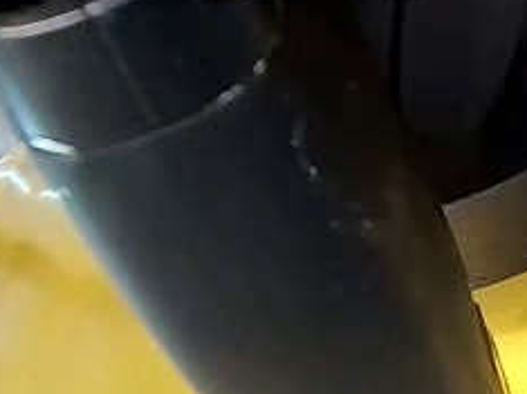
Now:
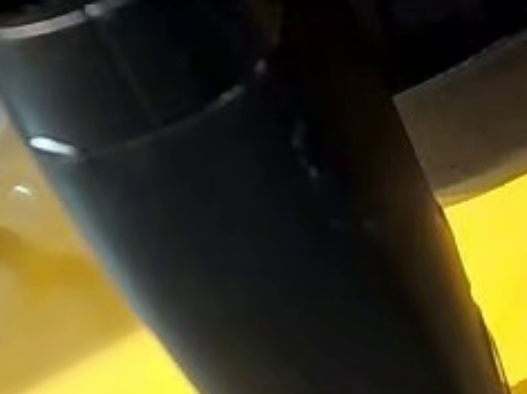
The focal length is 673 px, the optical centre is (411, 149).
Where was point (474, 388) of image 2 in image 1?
on the gripper
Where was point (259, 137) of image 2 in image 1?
on the gripper
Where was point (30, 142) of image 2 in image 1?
on the gripper
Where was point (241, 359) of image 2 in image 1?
on the gripper
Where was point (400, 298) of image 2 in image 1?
on the gripper
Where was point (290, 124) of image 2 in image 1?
on the gripper
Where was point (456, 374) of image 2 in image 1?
on the gripper
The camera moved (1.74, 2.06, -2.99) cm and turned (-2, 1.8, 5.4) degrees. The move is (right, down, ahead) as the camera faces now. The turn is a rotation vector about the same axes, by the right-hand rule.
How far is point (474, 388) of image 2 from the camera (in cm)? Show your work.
In image 1: it moves with the camera, so can't triangulate
Depth by eye ≈ 7.3 cm
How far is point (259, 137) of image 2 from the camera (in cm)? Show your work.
In image 1: it moves with the camera, so can't triangulate
Depth by eye ≈ 5.2 cm
